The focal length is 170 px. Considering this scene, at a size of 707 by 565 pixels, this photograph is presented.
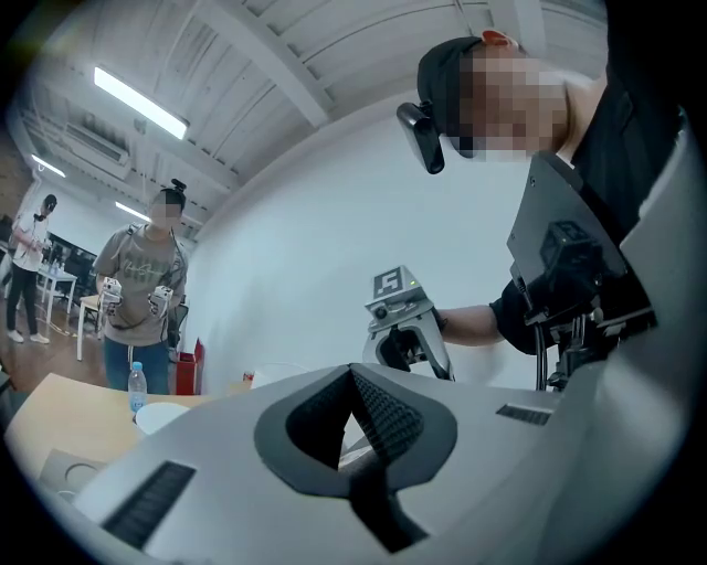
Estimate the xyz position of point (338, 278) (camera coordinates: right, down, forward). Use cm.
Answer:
(-5.6, -0.7, 71.2)

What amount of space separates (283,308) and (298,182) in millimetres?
1020

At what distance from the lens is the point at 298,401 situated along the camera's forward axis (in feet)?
0.20

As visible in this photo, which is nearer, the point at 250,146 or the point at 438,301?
the point at 438,301

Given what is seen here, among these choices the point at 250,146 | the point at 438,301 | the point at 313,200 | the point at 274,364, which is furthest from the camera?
the point at 250,146

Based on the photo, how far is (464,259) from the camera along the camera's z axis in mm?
490

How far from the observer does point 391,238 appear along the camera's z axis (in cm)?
64.7

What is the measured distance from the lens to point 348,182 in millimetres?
899

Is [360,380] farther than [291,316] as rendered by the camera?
No

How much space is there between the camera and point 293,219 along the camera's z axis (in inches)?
41.62

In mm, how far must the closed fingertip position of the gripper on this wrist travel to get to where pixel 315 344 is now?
613

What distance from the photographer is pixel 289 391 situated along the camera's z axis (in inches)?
2.76

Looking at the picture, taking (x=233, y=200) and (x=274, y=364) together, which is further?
(x=233, y=200)

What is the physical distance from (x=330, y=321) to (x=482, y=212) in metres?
0.72

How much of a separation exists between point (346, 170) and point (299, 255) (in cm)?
62.3

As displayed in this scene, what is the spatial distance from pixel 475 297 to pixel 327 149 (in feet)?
4.88

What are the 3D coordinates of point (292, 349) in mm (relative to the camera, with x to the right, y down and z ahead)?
(-275, 321, 717)

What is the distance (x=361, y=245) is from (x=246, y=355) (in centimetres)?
94.2

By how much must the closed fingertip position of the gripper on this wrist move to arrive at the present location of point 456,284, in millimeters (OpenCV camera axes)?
(328, -41, 371)

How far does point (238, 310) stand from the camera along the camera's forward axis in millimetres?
1085

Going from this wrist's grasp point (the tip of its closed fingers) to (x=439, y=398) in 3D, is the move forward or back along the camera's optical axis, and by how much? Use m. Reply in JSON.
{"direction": "back", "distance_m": 0.054}

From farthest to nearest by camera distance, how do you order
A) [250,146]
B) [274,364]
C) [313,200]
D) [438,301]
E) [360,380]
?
[250,146] > [313,200] > [274,364] > [438,301] > [360,380]

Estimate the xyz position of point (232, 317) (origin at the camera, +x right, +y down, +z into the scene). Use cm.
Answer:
(-91.1, 28.5, 110.5)

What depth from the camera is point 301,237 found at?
37.18 inches

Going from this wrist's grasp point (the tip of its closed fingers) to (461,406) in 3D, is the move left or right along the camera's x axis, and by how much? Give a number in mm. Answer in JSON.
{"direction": "right", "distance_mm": 34}

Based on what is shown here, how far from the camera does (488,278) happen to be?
43.5cm

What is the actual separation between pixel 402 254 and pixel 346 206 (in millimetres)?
433
